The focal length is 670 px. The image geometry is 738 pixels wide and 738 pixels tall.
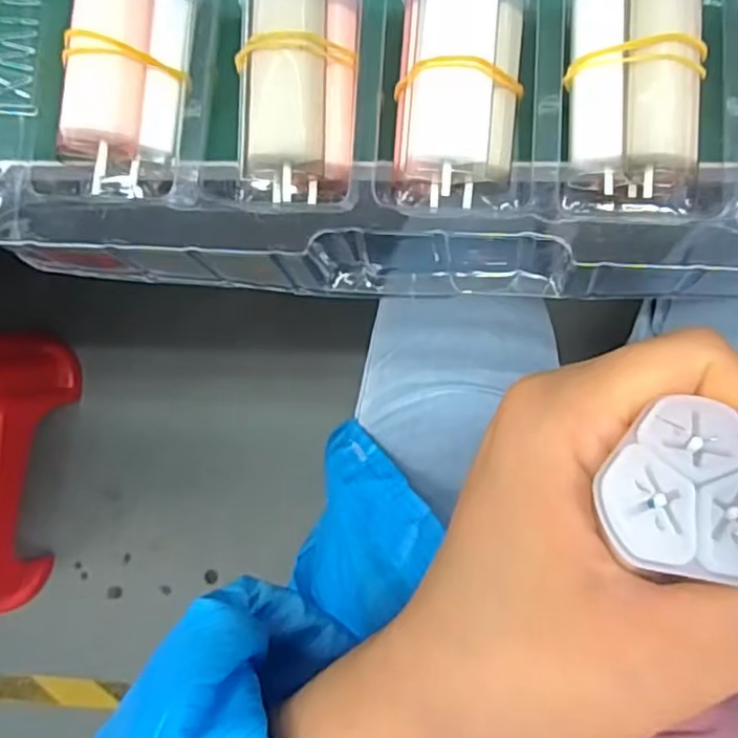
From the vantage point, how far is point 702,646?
13.3cm

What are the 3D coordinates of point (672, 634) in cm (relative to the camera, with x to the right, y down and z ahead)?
(6.0, 5.0, 13.4)

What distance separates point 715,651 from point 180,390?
91.2cm

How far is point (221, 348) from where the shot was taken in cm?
97.0

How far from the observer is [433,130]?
0.185 m

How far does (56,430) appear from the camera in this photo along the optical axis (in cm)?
100.8

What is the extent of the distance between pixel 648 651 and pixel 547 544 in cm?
2.6

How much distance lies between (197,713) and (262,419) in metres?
0.797

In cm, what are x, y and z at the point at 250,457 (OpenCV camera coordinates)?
(-15.8, 11.2, 99.5)

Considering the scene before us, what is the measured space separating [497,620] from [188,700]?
0.324 feet

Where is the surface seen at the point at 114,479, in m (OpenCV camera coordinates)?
(-0.338, 0.138, 1.002)

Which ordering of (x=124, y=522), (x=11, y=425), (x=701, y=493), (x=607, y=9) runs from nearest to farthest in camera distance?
(x=701, y=493) < (x=607, y=9) < (x=11, y=425) < (x=124, y=522)

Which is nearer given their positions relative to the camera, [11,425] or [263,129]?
[263,129]

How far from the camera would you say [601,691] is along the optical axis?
0.449ft

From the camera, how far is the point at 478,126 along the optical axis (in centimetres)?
18.5

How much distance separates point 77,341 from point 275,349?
277mm

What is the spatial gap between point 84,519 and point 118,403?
15.9 centimetres

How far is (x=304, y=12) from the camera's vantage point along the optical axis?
18.8 centimetres

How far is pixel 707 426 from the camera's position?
0.139 metres

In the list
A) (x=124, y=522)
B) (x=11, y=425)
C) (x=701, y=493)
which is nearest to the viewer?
(x=701, y=493)

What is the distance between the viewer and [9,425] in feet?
2.914

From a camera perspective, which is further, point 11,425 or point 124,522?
point 124,522

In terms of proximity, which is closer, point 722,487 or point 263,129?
point 722,487
